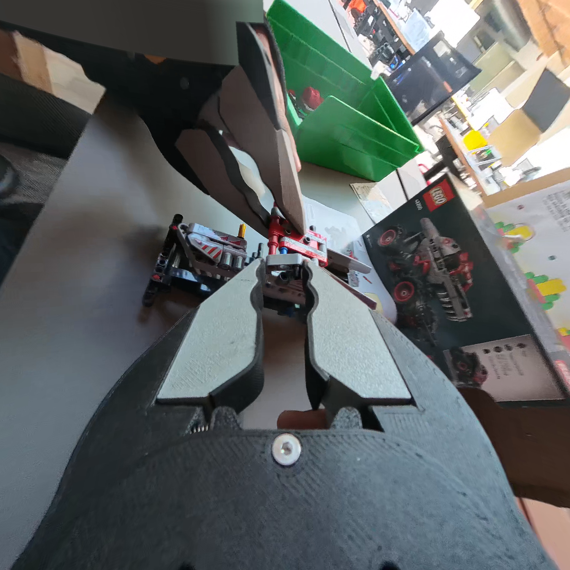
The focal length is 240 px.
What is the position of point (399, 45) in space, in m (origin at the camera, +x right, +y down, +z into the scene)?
(1.273, -2.667, 2.667)

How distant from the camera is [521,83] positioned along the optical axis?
3.96 m

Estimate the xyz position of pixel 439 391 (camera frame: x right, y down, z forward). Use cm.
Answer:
(4.2, 2.9, 6.6)

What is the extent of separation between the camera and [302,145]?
0.36 metres

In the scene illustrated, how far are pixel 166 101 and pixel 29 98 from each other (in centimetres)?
26.2

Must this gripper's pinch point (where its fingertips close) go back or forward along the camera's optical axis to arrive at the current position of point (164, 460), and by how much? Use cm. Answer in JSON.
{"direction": "back", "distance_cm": 10.5}

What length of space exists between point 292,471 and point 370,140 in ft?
1.51

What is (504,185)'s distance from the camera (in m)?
1.92

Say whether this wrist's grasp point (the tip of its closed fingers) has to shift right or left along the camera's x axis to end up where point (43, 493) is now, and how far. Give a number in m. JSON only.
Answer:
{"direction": "left", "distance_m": 0.122}

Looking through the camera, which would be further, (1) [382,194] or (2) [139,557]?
(1) [382,194]

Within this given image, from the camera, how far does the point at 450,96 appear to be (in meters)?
1.20

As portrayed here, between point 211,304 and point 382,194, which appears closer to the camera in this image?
point 211,304

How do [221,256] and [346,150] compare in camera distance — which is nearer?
[221,256]

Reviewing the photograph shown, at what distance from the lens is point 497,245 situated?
0.902 ft

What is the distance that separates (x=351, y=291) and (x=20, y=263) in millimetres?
231

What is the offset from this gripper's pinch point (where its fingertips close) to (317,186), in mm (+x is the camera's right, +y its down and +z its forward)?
(54, -146, 238)

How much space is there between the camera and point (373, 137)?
38.8 centimetres

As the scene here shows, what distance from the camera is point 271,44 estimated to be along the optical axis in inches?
6.33

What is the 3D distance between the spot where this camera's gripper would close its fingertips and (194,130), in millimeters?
105

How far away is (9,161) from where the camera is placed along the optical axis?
1.092ft

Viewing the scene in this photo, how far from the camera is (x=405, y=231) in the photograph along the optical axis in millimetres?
332

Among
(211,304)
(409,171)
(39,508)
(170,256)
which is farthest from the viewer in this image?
(409,171)

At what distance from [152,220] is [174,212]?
0.075ft

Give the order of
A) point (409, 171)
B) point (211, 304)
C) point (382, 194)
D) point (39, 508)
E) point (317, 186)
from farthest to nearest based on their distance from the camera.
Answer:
point (409, 171), point (382, 194), point (317, 186), point (39, 508), point (211, 304)

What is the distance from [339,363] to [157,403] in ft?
0.17

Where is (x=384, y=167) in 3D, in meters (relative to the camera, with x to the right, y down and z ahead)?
(0.200, -0.237, 0.481)

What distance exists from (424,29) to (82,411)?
12.623ft
